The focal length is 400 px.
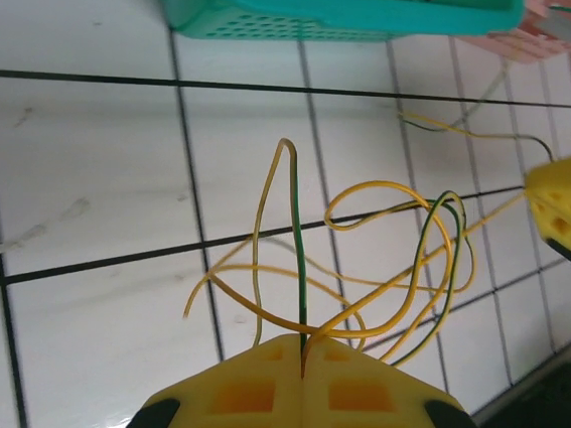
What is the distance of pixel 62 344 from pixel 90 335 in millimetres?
12

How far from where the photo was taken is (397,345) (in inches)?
12.41

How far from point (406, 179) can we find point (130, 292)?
24.1 cm

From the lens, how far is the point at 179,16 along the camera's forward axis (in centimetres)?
22.2

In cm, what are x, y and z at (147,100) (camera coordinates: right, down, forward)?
(-8.0, -6.6, 23.3)

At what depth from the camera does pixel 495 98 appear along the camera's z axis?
1.454 ft

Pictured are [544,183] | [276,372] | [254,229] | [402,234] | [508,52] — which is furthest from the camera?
[508,52]

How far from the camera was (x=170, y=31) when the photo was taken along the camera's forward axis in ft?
0.800

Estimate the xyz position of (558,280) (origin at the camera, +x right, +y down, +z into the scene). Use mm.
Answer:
(337, 82, 479)

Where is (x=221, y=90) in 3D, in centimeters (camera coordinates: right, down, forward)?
(-4.2, -8.0, 25.9)

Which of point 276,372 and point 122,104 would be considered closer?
point 276,372

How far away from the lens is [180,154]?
240mm

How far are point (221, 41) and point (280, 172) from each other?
0.095 m

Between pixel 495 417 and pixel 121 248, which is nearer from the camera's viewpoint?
pixel 121 248

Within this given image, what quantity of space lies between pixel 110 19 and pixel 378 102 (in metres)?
0.211

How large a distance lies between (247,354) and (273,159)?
20.4 centimetres

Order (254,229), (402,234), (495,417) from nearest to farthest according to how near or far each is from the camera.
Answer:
(254,229), (402,234), (495,417)

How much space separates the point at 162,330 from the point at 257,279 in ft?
0.215

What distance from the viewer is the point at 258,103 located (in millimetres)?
273

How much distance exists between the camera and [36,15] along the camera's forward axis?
0.206 metres

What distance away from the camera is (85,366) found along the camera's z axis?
20.3 centimetres

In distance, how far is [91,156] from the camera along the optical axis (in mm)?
214
